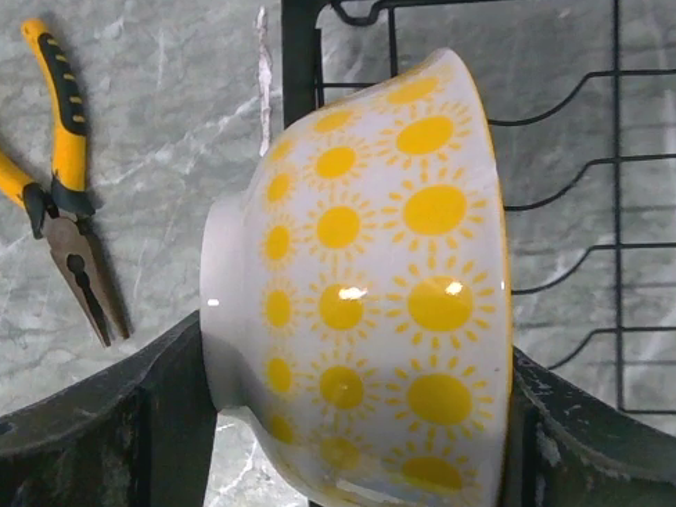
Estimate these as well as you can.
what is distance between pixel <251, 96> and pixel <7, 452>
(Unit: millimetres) Roughly 245 millimetres in a straight line.
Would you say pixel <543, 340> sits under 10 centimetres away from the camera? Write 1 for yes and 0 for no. 0
